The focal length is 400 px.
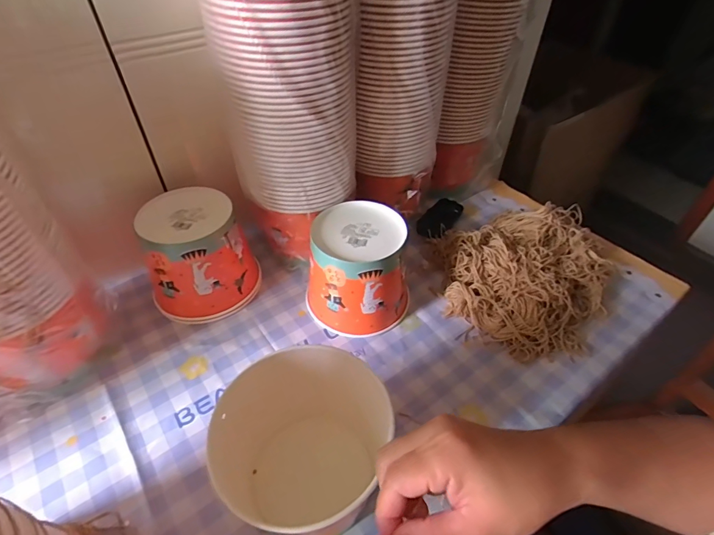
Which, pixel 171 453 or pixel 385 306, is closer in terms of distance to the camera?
pixel 171 453

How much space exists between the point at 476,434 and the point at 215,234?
0.431 metres

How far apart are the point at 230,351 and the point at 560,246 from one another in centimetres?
55.6

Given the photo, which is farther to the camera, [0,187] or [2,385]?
[2,385]

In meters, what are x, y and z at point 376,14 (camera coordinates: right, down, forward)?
(0.024, -0.309, 0.493)

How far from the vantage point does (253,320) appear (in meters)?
0.611

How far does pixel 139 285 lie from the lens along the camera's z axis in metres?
0.660

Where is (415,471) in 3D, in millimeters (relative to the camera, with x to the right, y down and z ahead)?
(34, 119, 235)

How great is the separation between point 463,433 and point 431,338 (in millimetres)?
354

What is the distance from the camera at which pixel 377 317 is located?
575 millimetres

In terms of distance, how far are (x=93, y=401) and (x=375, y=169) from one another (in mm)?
506

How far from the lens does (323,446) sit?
0.472m

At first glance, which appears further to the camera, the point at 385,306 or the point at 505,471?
the point at 385,306

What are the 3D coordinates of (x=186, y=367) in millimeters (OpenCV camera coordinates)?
(-234, 137, 557)

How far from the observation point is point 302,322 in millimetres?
611

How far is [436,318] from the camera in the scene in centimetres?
61.7

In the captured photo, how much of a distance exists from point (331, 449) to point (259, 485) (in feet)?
0.285

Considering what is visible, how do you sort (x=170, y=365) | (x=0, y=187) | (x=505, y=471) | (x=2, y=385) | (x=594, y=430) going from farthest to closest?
(x=170, y=365), (x=2, y=385), (x=0, y=187), (x=594, y=430), (x=505, y=471)

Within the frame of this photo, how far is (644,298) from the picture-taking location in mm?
666

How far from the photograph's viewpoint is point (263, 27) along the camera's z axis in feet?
1.353

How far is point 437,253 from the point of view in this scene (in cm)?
68.6

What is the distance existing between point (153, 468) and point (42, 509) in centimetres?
10.9

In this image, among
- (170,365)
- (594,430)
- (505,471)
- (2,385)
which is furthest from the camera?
(170,365)
